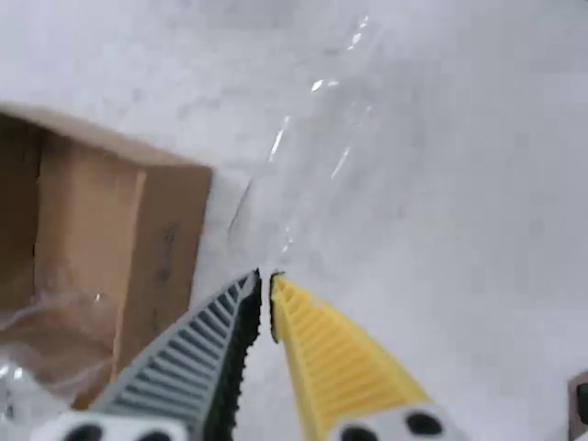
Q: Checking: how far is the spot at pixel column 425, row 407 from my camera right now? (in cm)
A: 8.3 centimeters.
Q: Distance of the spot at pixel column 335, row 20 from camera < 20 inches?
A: Yes.
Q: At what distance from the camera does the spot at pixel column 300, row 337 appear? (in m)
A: 0.110 meters.
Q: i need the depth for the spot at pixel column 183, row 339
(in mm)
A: 103 millimeters.
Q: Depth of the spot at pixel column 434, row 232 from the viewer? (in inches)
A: 8.6 inches.
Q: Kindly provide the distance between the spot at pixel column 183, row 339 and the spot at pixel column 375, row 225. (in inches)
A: 5.7 inches.
